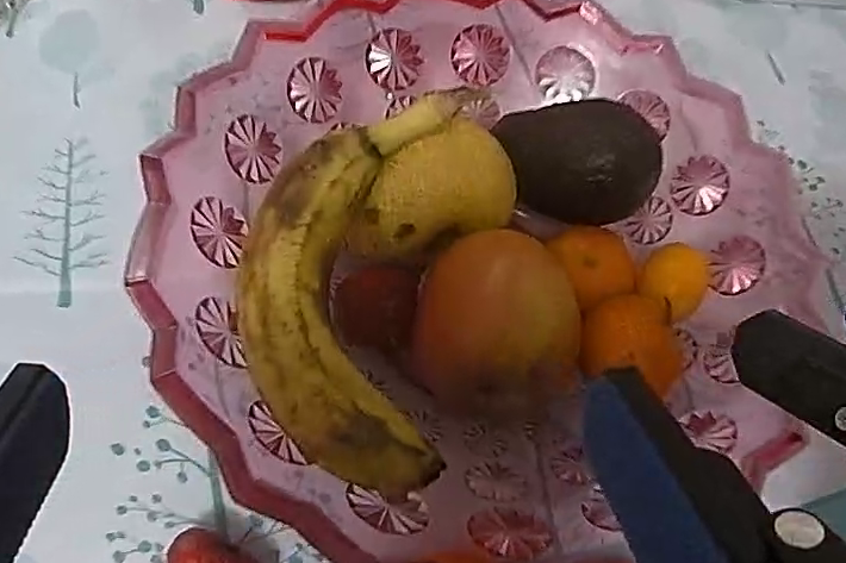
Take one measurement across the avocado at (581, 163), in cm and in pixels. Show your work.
Actual span: about 5.4 cm
Opposite edges: (570, 101), (594, 226)
Apparent span = sqrt((594 - 570)^2 + (226 - 101)^2) = 127 px
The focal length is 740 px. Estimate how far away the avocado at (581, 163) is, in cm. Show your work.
Depth = focal length * actual span / apparent span = 740 * 5.4 / 127 = 31.5 cm
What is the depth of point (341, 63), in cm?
33.3
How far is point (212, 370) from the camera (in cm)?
23.7
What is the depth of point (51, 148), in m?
0.36
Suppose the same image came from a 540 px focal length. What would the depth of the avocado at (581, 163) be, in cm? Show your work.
Depth = focal length * actual span / apparent span = 540 * 5.4 / 127 = 23.0 cm
